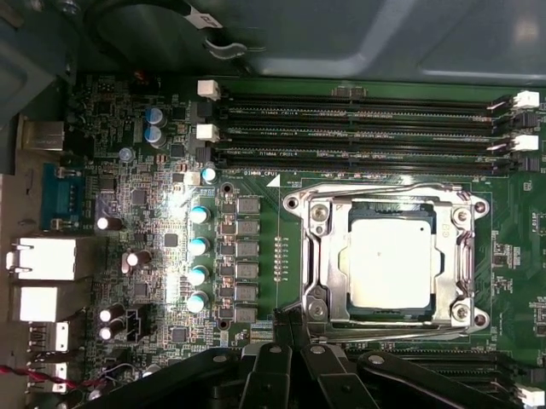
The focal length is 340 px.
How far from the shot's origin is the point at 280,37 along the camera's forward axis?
0.145 m

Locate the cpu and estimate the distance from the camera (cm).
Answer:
(389, 262), 16.1 cm

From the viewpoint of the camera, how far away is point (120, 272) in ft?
0.546

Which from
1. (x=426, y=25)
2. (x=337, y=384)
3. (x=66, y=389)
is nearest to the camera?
(x=337, y=384)

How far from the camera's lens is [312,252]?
0.539 feet

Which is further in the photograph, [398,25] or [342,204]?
[342,204]

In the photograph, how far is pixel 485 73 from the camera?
16.4 cm

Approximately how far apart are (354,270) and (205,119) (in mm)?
102

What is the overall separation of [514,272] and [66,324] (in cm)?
21.7

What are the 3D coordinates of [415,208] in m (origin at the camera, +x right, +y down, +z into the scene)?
(0.071, -0.001, 0.167)

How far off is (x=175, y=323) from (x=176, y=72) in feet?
0.413

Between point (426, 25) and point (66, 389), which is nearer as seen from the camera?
point (426, 25)

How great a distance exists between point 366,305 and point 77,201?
149 millimetres

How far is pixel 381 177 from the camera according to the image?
169 millimetres

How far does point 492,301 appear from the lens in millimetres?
169

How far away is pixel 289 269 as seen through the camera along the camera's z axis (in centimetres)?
16.8

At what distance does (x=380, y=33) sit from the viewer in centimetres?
13.7

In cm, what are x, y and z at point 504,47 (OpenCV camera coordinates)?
(9.8, -6.9, 14.1)
